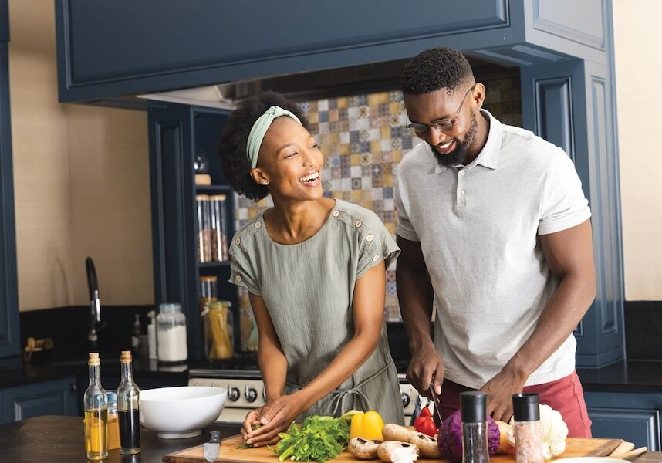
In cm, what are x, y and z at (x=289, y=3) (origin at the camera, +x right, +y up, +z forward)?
(-15, 82, 342)

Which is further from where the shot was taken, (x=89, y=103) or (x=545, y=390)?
(x=89, y=103)

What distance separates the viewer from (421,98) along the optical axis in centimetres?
208

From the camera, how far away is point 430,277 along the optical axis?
241cm

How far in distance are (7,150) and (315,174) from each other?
253 centimetres

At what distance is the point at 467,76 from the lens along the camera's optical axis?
212cm

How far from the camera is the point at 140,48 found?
3791 millimetres

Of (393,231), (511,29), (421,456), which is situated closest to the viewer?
(421,456)

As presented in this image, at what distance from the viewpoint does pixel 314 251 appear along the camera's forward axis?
225 cm

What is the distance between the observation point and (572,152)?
10.7ft

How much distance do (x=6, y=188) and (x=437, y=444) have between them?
3.09m

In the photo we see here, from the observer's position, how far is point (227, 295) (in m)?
4.40

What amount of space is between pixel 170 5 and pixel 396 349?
1.63 meters

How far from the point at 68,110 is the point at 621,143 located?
287 centimetres

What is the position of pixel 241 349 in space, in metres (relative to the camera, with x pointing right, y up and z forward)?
(-0.40, -0.53, 4.27)

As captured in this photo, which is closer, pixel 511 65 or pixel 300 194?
pixel 300 194

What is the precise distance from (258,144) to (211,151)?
7.18 ft

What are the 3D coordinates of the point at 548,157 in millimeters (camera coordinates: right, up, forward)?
(495, 169, 2150)

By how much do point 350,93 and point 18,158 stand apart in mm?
1793

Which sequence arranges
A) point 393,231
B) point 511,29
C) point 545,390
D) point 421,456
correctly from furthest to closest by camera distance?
point 393,231 → point 511,29 → point 545,390 → point 421,456

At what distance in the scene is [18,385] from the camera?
3.86 meters

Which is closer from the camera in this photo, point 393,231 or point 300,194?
point 300,194

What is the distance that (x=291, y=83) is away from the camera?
404 centimetres
